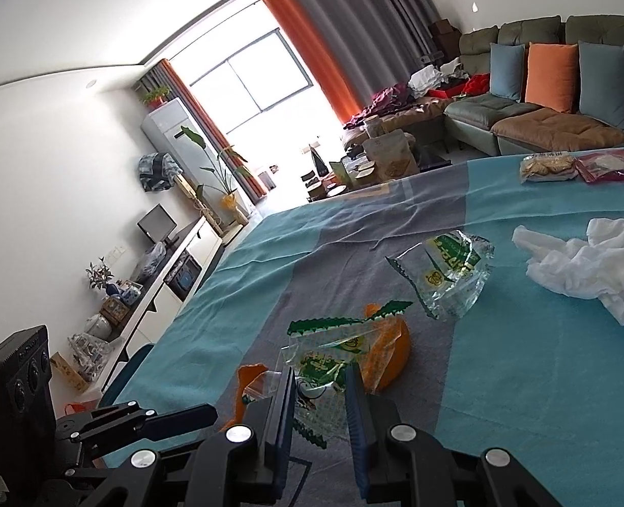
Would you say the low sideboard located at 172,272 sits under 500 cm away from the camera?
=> yep
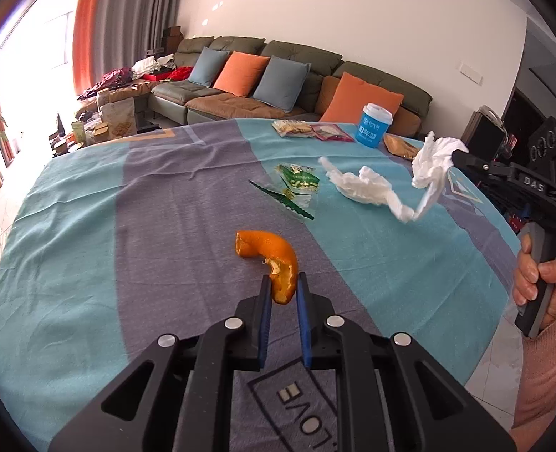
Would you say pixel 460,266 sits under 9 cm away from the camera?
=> nope
